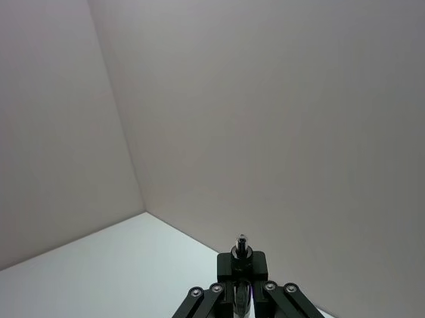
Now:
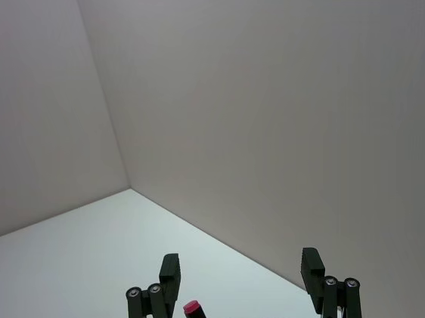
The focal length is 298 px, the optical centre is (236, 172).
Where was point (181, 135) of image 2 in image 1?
[195, 164]
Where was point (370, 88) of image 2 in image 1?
[367, 126]
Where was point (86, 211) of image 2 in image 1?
[103, 235]
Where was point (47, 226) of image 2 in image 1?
[67, 251]
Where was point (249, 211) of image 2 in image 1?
[261, 234]
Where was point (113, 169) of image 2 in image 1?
[128, 195]
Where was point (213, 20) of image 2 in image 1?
[226, 65]
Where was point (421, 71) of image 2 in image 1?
[410, 113]
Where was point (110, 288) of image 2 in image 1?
[131, 310]
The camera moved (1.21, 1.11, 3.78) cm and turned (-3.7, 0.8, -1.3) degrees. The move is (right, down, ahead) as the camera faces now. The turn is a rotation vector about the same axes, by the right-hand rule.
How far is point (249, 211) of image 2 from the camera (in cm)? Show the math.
Same point in image 1: (261, 234)
Lens distortion: small
Without the rotation = (261, 234) rotated by (3.7, -0.8, 1.3) degrees = (255, 215)
Disparity in x = 255 - 249 = 6 px, too small to triangulate
Depth by eye ≈ 45.4 cm
